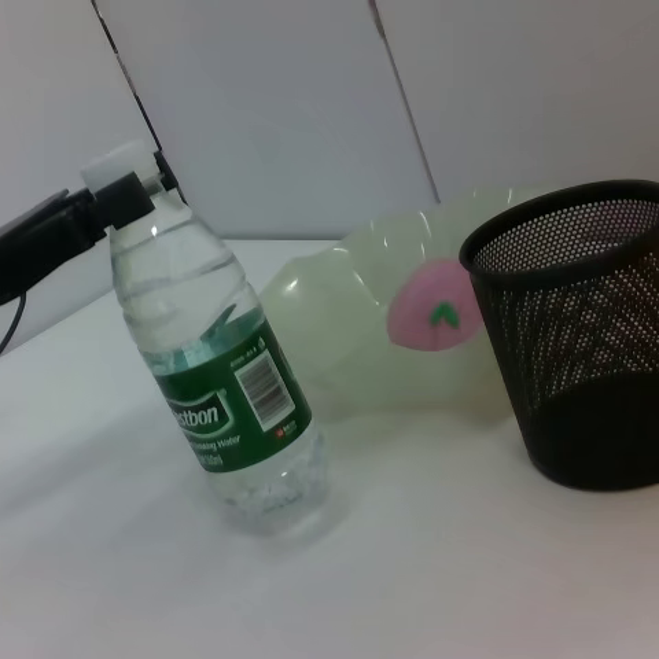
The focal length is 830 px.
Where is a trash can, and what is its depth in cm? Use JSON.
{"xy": [563, 267], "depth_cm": 30.0}
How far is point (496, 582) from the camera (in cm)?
32.2
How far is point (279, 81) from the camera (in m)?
0.735
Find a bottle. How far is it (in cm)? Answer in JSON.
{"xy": [202, 335], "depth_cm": 35.0}
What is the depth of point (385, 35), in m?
0.606
